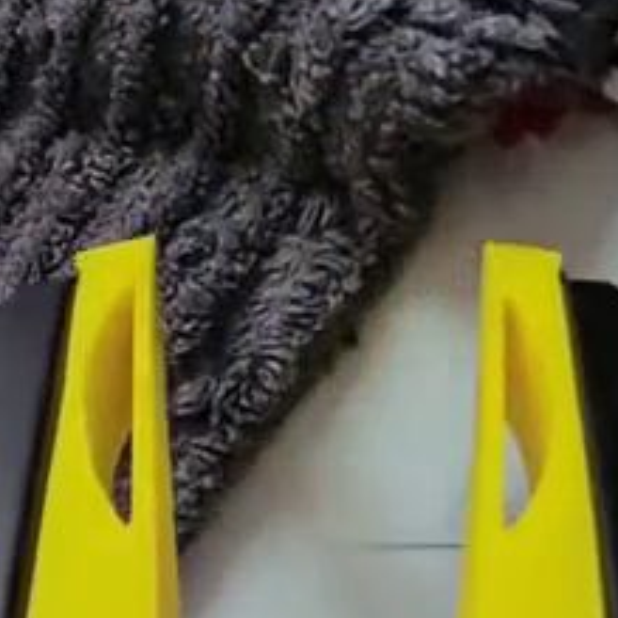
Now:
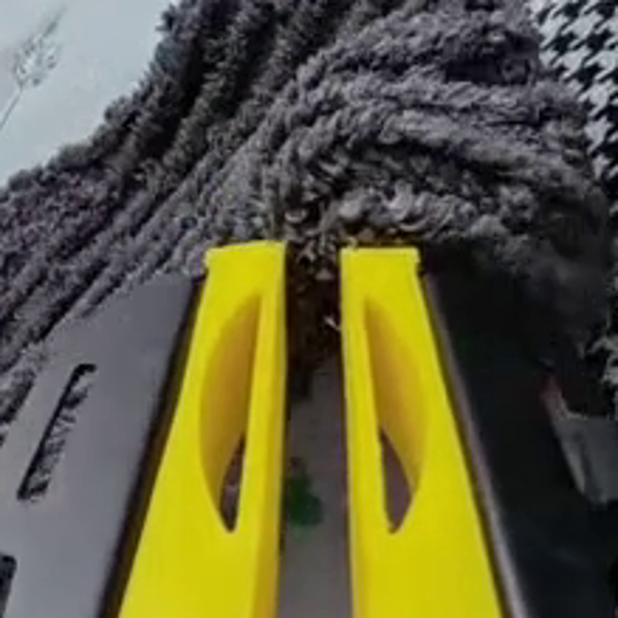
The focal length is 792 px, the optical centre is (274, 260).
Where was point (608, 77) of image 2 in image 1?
out of view
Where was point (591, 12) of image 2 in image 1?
out of view
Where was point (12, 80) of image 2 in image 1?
out of view
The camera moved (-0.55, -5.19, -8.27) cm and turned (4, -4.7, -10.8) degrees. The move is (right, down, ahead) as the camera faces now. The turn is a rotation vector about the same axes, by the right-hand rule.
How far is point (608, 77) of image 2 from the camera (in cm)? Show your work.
Match in image 1: out of view, so can't triangulate
Depth: about 24.4 cm
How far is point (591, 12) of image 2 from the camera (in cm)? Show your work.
Match in image 1: out of view, so can't triangulate
Depth: about 24.8 cm
